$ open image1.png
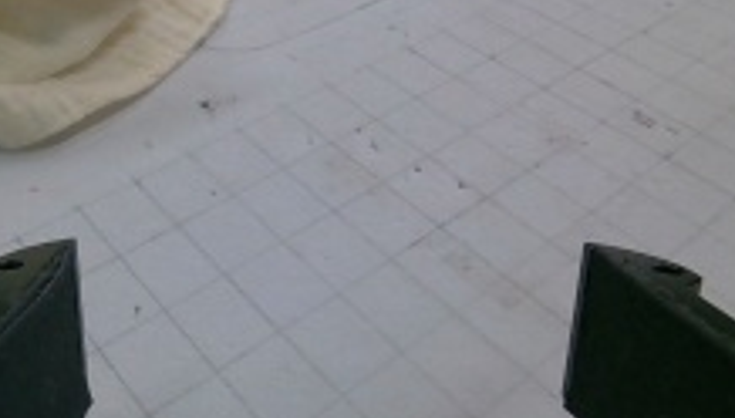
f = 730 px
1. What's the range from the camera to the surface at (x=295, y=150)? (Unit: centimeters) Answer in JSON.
{"estimate_cm": 23.6}
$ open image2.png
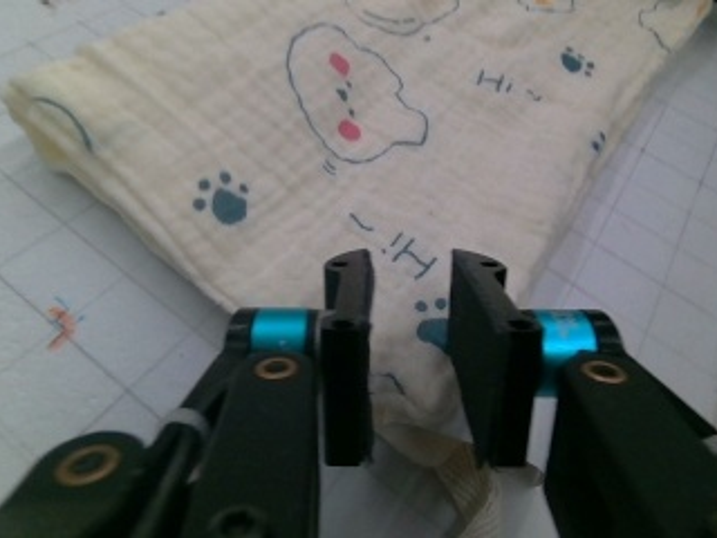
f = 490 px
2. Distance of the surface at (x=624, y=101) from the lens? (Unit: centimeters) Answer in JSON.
{"estimate_cm": 19.6}
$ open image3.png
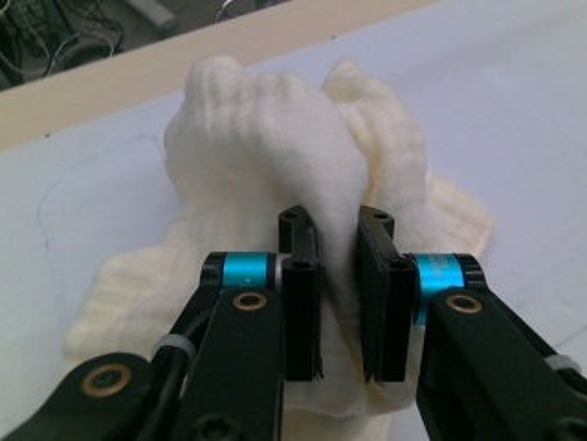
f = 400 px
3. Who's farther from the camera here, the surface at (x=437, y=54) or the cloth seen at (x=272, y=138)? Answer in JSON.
{"estimate": "surface at (x=437, y=54)"}
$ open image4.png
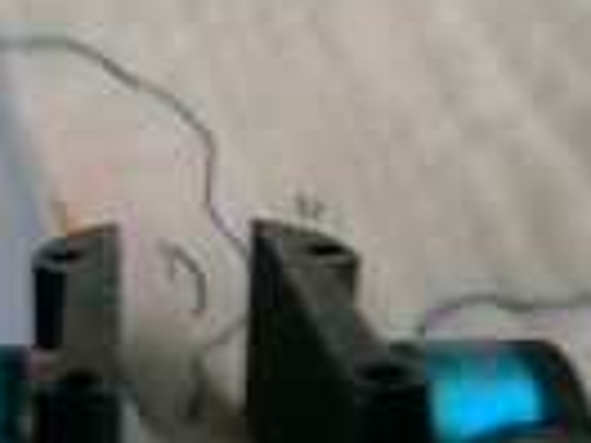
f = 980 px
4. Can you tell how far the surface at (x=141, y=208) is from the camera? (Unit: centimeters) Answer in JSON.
{"estimate_cm": 13.9}
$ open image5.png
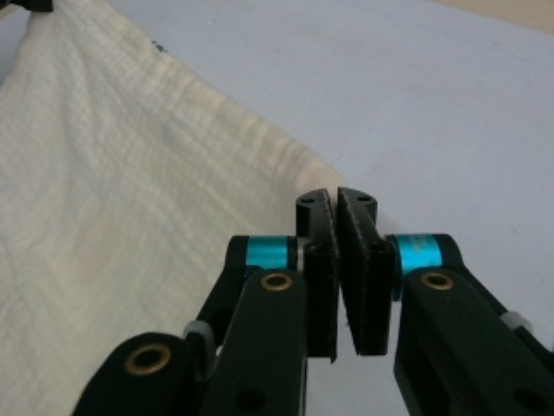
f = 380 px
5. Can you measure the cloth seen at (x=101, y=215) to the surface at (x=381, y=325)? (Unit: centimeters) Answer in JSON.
{"estimate_cm": 19.5}
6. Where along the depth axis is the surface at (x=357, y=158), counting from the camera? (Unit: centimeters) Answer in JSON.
{"estimate_cm": 19.8}
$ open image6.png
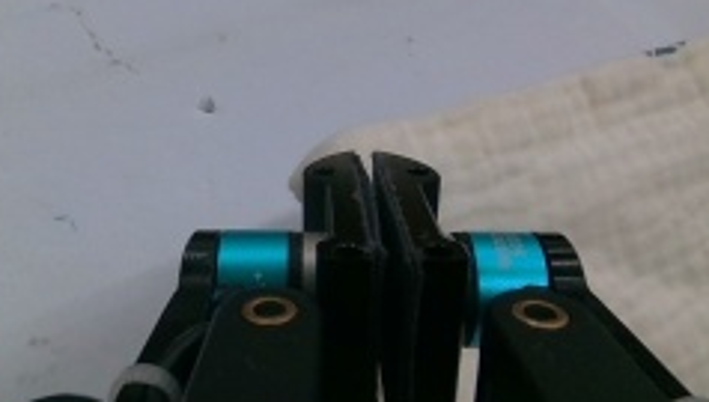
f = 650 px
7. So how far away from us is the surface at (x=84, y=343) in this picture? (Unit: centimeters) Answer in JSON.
{"estimate_cm": 15.4}
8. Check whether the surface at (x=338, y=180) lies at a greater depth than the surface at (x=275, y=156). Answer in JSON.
{"estimate": false}
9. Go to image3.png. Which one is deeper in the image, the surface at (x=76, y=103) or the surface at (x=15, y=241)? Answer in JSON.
{"estimate": "surface at (x=76, y=103)"}
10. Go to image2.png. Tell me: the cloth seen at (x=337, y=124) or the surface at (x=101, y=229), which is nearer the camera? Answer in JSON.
{"estimate": "surface at (x=101, y=229)"}
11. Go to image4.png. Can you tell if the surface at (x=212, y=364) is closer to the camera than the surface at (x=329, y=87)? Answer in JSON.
{"estimate": true}
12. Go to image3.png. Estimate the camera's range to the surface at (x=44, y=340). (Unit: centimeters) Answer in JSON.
{"estimate_cm": 17.1}
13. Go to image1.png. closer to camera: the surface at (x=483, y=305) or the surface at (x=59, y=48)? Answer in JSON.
{"estimate": "surface at (x=483, y=305)"}
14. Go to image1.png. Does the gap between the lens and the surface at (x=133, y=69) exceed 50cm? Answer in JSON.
{"estimate": false}
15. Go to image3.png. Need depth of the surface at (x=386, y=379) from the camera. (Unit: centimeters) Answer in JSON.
{"estimate_cm": 8.1}
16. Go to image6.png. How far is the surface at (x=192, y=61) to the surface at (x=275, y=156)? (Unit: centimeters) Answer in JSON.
{"estimate_cm": 4.8}
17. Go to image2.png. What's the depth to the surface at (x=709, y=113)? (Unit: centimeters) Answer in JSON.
{"estimate_cm": 21.3}
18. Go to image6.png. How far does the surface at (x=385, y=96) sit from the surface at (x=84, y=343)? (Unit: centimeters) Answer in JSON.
{"estimate_cm": 12.7}
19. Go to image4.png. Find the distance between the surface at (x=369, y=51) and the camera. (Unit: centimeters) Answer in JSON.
{"estimate_cm": 15.1}
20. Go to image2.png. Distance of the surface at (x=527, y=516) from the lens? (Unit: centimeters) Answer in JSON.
{"estimate_cm": 10.7}
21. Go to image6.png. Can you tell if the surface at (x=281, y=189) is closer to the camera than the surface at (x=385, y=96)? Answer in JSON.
{"estimate": true}
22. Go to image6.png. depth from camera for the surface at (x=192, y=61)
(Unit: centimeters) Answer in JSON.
{"estimate_cm": 21.5}
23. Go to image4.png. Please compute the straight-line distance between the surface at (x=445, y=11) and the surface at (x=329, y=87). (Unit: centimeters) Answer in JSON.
{"estimate_cm": 2.1}
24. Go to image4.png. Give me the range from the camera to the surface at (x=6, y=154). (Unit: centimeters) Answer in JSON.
{"estimate_cm": 14.6}
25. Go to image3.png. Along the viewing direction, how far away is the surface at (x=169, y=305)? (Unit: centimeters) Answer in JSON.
{"estimate_cm": 14.9}
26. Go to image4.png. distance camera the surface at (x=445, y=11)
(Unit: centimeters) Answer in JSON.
{"estimate_cm": 15.4}
